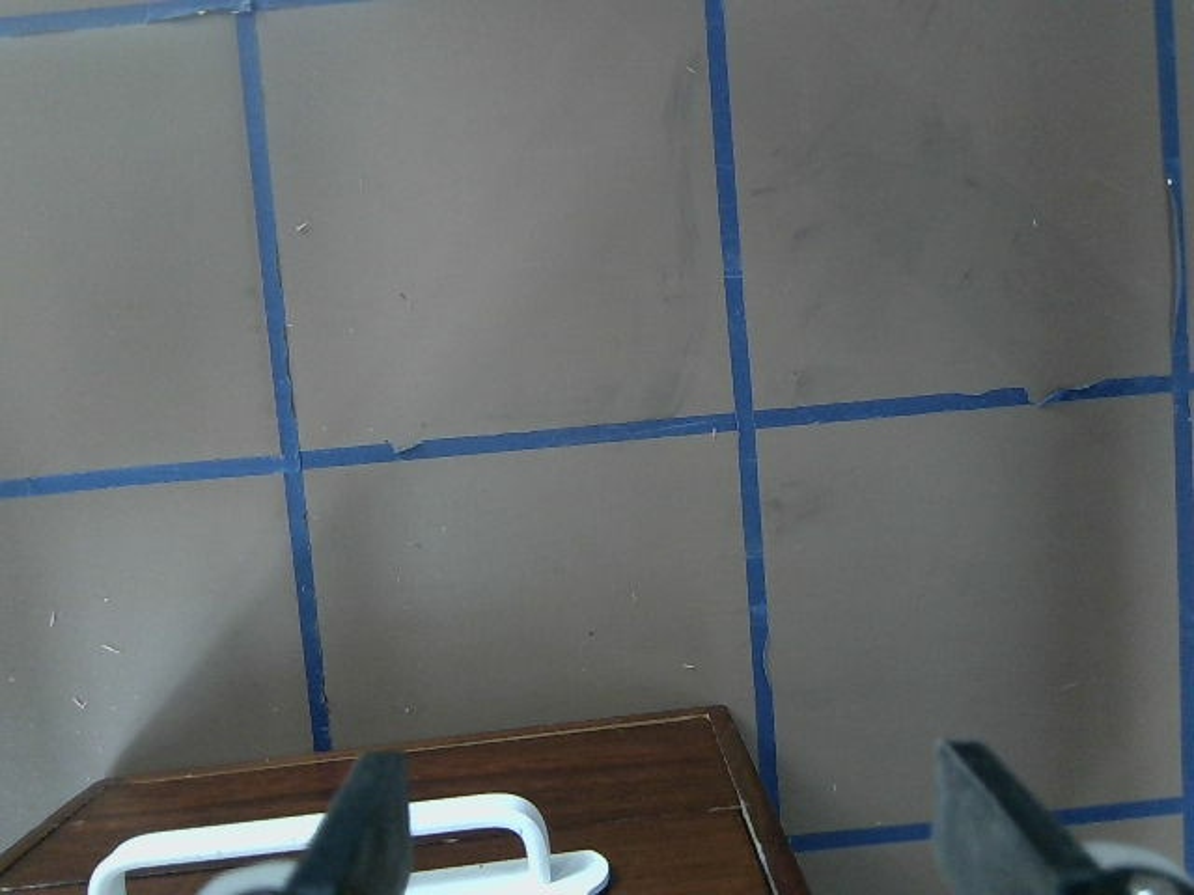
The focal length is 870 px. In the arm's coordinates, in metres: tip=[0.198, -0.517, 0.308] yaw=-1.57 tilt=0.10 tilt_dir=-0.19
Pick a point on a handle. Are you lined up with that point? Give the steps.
Handle: at (467, 815)
Going straight down, the gripper lands at: (618, 551)
Gap right in the image: about -0.061 m
Gap up in the image: about -0.077 m
Image right, in the arm's axes = (cos(yaw), sin(yaw)) = (cos(-1.57), sin(-1.57)) = (0.001, -1.000)
Image up, in the arm's axes = (-sin(yaw), cos(yaw)) = (1.000, 0.001)
Move = gap right * image right + gap up * image up = -0.061 * (0.001, -1.000) + (-0.077) * (1.000, 0.001) = (-0.077, 0.061) m
Goal = tip + move = (0.198, -0.517) + (-0.077, 0.061) = (0.121, -0.456) m
Distance to move = sqrt((-0.077)^2 + 0.061^2) = 0.098 m
Lined up (within 0.02 m)? 0.098 >= 0.02, so no
